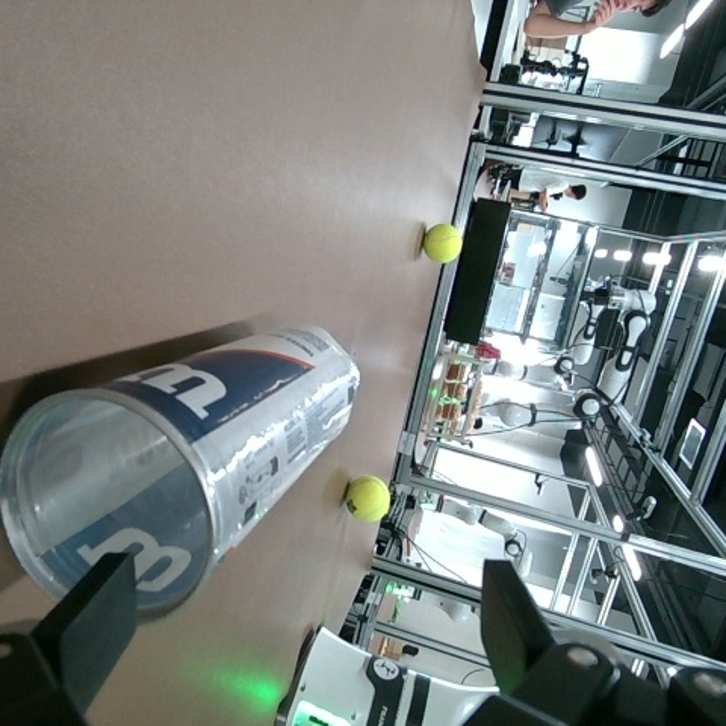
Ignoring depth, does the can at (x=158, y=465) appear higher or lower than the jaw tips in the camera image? Higher
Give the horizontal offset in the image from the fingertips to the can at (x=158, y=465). Left by 6.7 centimetres
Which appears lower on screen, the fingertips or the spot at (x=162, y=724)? The spot at (x=162, y=724)
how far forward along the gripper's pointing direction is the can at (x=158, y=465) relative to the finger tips About 7.6 centimetres
